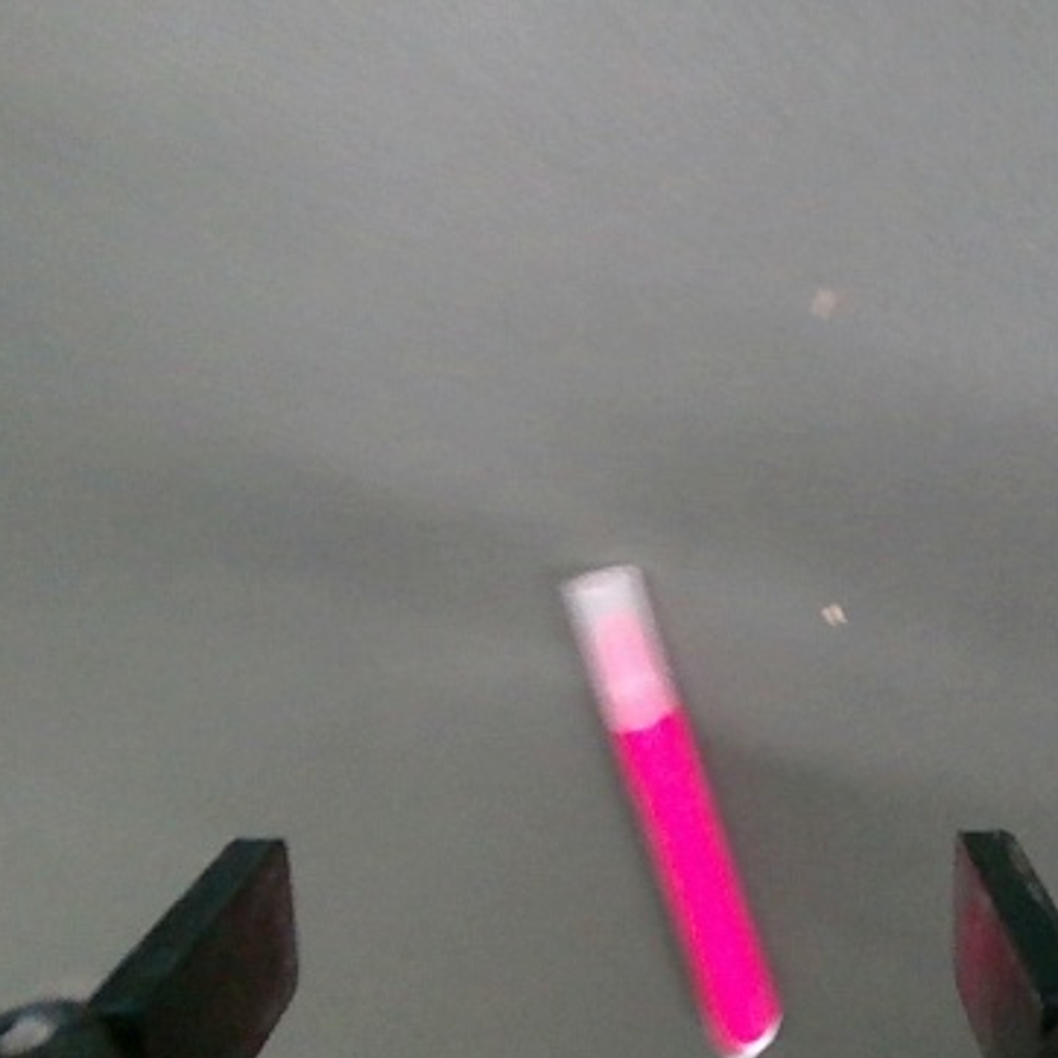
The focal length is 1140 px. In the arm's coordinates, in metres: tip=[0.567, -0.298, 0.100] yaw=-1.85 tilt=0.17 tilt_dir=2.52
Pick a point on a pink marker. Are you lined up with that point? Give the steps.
Pink marker: at (609, 606)
Where the gripper would land: (680, 632)
Error right in the picture ≈ -0.016 m
Error up in the picture ≈ 0.008 m
Picture right, in the arm's axes = (cos(yaw), sin(yaw)) = (cos(-1.85), sin(-1.85)) = (-0.276, -0.961)
Picture up, in the arm's axes = (-sin(yaw), cos(yaw)) = (0.961, -0.276)
Move = error right · picture right + error up · picture up = -0.016 · (-0.276, -0.961) + 0.008 · (0.961, -0.276) = (0.012, 0.013) m
Goal = tip + move = (0.567, -0.298) + (0.012, 0.013) = (0.579, -0.285) m
Distance to move = √(0.012² + 0.013²) = 0.018 m
Lined up (within 0.02 m)? 0.018 < 0.02, so yes
